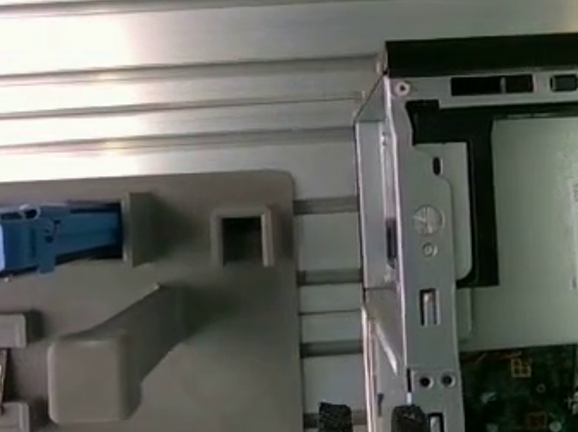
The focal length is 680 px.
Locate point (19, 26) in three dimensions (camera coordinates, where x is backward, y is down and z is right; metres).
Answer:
(-0.384, -0.107, -0.151)

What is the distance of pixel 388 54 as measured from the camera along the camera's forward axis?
0.20 meters

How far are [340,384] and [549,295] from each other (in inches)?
7.29

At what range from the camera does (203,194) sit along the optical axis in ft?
1.24

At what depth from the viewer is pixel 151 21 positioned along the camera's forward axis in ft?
1.25

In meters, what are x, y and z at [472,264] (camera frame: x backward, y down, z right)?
(-0.210, 0.015, 0.057)

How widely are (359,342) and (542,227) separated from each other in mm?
182

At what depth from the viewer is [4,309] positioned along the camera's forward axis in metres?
0.38

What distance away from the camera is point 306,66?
0.38 meters

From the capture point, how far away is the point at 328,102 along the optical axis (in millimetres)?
379

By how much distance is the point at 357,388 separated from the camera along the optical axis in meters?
0.38

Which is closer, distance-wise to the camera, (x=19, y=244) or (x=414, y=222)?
(x=414, y=222)

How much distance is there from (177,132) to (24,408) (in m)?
0.17

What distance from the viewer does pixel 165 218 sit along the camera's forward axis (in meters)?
0.38

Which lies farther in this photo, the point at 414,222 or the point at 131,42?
the point at 131,42

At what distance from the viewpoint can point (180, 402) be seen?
38.1 centimetres

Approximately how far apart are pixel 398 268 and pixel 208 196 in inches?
7.36

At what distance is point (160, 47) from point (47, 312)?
0.16 meters

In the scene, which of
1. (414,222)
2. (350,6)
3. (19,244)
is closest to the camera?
(414,222)

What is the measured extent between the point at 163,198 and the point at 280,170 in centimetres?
6.6

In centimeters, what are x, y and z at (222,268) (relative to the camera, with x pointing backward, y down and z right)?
(-37.7, 2.8, -3.6)

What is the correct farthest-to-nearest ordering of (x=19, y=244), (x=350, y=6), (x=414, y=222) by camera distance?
(x=350, y=6) > (x=19, y=244) > (x=414, y=222)

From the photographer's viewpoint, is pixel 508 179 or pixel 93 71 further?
pixel 93 71
